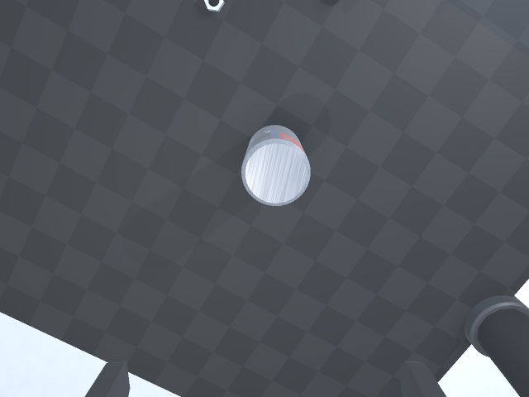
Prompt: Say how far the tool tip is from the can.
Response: Approximately 10.9in

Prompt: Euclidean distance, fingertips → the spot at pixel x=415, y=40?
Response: Approximately 17.6in

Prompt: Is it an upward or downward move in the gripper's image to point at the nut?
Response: Up

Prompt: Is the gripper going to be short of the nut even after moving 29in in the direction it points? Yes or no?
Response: No

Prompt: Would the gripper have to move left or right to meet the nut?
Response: Left

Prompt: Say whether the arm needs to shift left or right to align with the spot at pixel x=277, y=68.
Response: Right

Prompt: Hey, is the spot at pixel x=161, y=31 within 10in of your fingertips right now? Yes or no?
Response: No

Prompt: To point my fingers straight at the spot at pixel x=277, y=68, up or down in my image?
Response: Up

